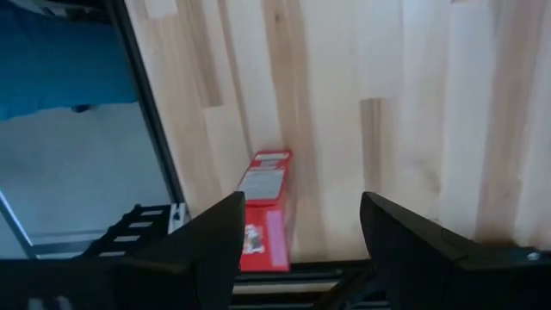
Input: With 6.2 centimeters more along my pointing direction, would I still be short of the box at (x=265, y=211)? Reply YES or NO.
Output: YES.
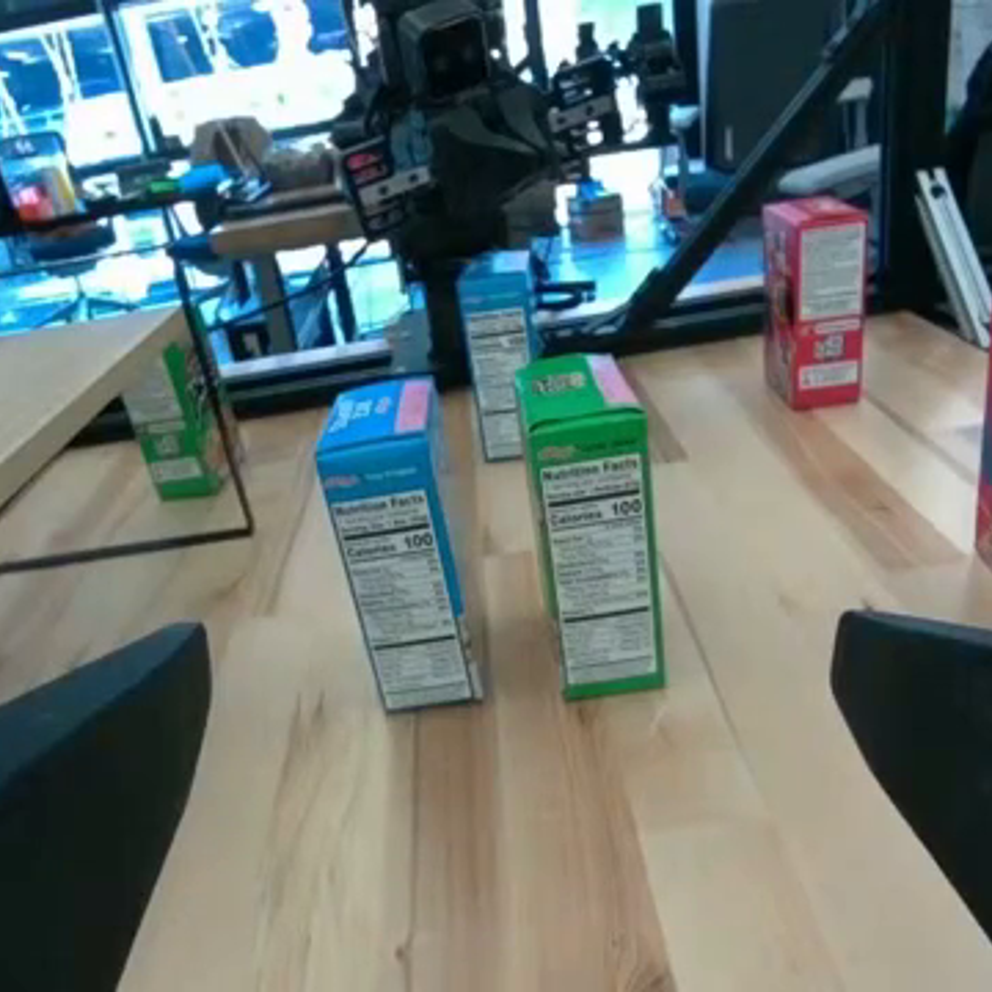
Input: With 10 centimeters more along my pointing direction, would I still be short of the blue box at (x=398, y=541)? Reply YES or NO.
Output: YES.
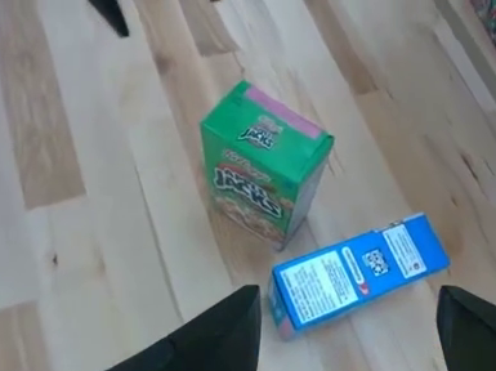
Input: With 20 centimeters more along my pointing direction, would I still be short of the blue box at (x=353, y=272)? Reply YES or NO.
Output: NO.
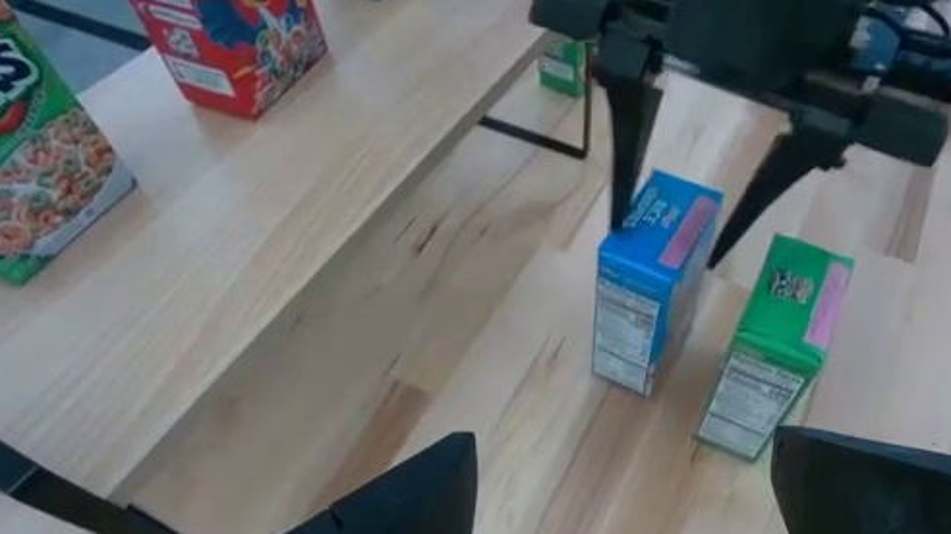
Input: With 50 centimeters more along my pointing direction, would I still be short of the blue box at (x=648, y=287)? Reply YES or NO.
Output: NO.
